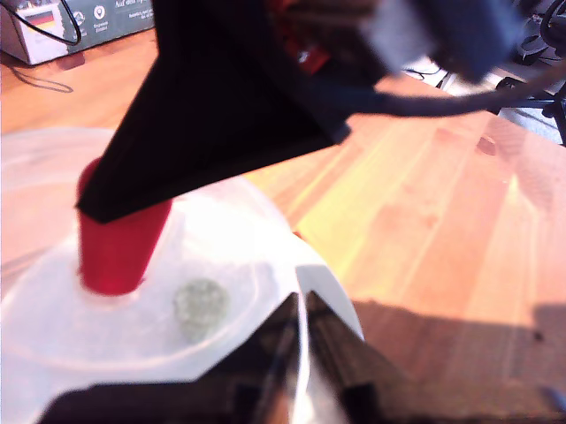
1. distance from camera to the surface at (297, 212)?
33.0 centimeters
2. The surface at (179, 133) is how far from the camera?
10.8 centimeters
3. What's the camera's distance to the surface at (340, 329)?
10.2 centimeters
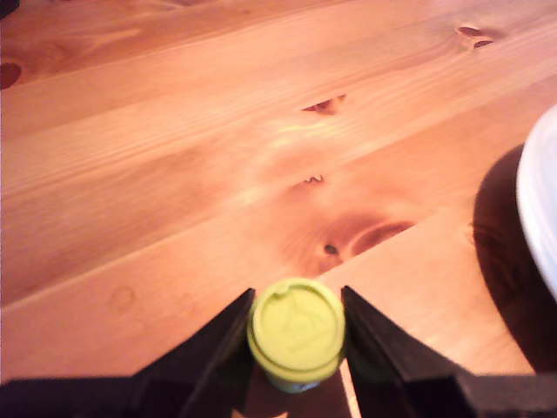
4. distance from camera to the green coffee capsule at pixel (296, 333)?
10.8 centimeters
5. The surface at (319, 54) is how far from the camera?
25.9 centimeters
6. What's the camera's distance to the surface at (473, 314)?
14.9 centimeters
